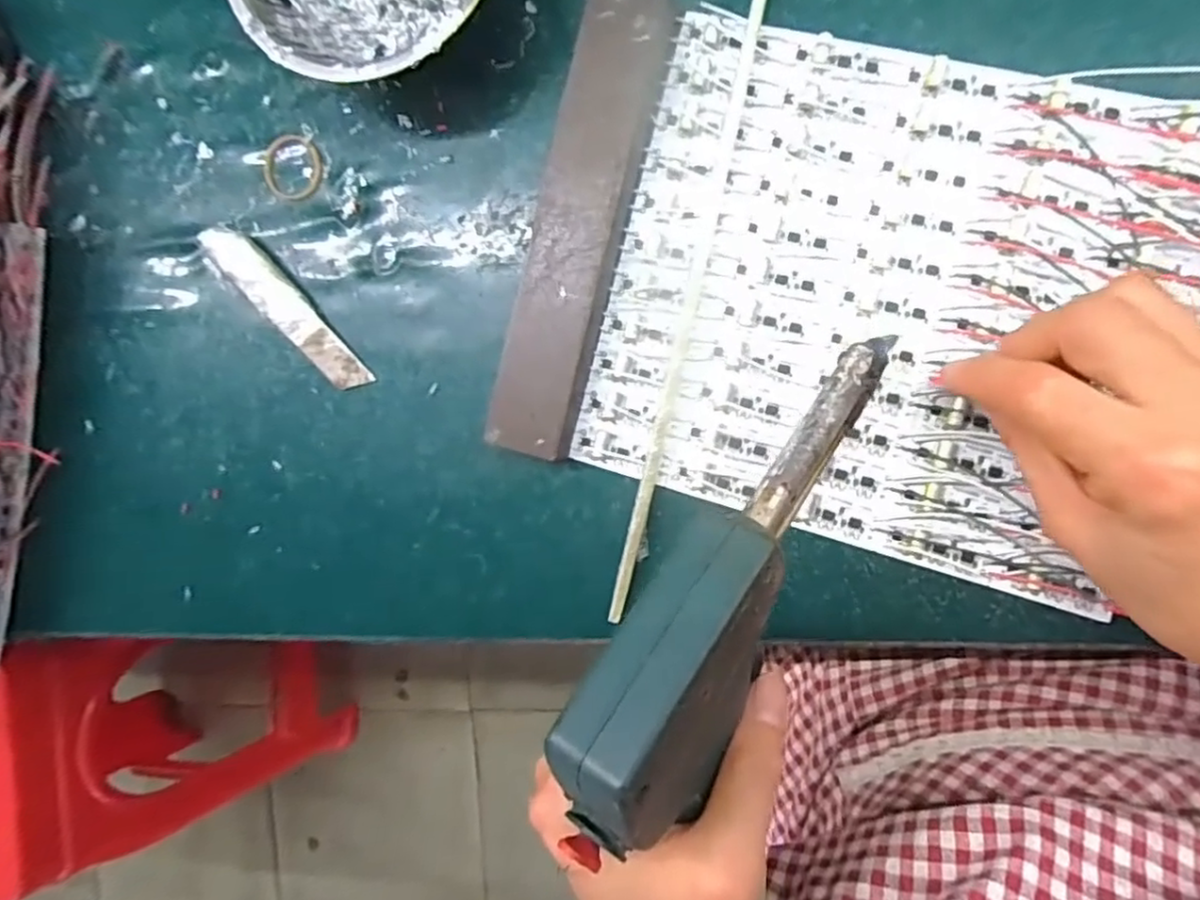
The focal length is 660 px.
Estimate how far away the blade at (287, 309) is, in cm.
31.3
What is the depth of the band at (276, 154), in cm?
31.0
